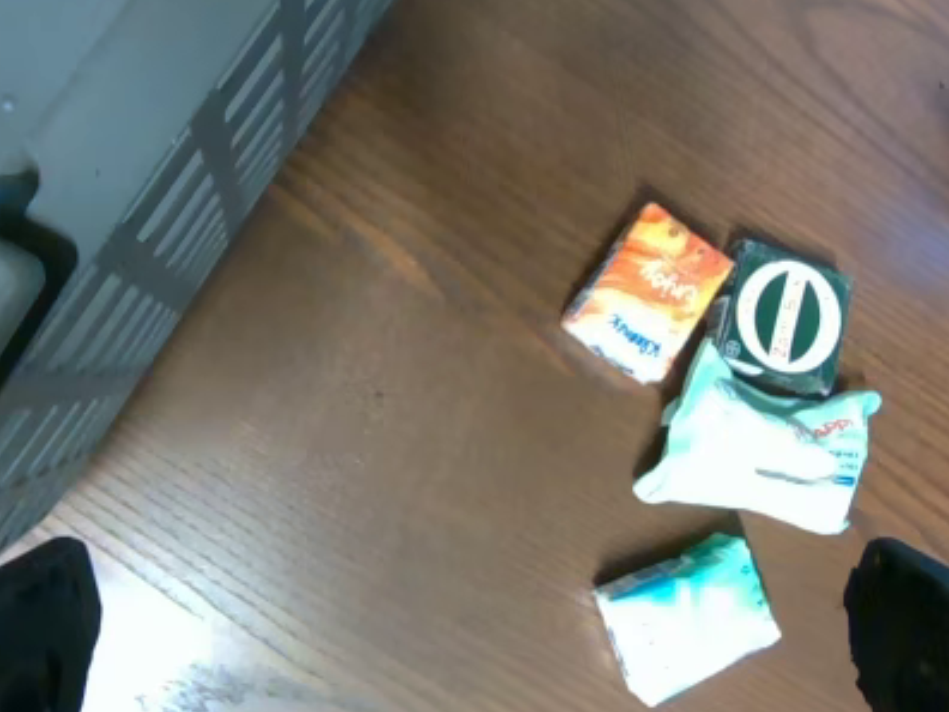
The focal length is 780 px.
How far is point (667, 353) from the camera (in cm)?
36.8
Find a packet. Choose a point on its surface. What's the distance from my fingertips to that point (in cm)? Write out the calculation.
Where the fingertips would meet: at (458, 586), depth ≈ 9.5 cm
Packet: at (765, 451), depth ≈ 36.5 cm
Forward = object depth − fingertip depth = 36.5 − 9.5 = 27.0 cm
Right of the fingertips ≈ 14.1 cm
Down from the fingertips ≈ 3.3 cm
Total distance = √(forward² + right² + down²) = √(27.0² + 14.1² + 3.3²) = 30.6 cm
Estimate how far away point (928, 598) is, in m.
0.077
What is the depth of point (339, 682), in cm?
35.4
